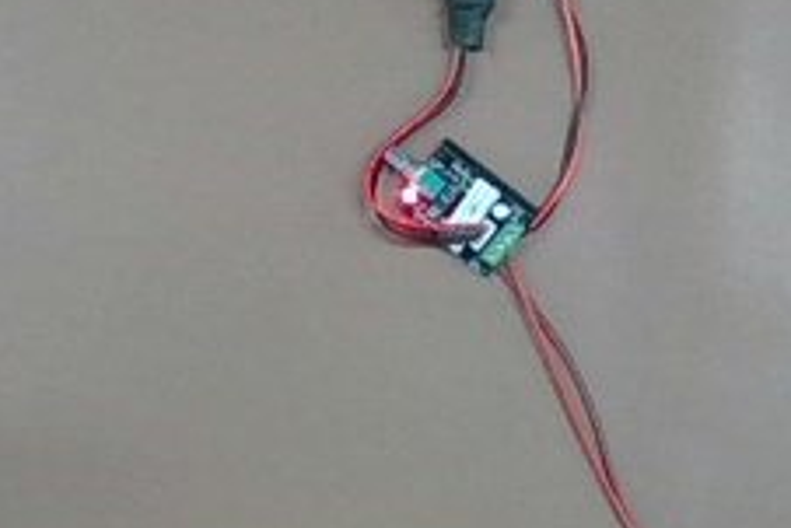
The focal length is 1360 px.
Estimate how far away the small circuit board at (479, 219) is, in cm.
55.7
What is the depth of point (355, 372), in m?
0.57
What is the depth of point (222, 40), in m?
0.56
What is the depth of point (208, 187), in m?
0.56
